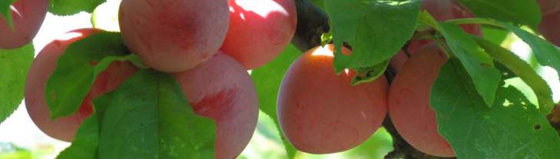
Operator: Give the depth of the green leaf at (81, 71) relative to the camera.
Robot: Estimated at 538 mm.
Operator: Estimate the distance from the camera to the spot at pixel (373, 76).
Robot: Somewhere near 575 mm.
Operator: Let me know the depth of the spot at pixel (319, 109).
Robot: Close to 593 mm.
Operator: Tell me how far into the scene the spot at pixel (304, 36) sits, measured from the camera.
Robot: 648 mm, roughly.
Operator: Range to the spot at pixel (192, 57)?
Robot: It's about 528 mm away.
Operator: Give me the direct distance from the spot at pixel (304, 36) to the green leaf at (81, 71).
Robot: Somewhere around 147 mm.
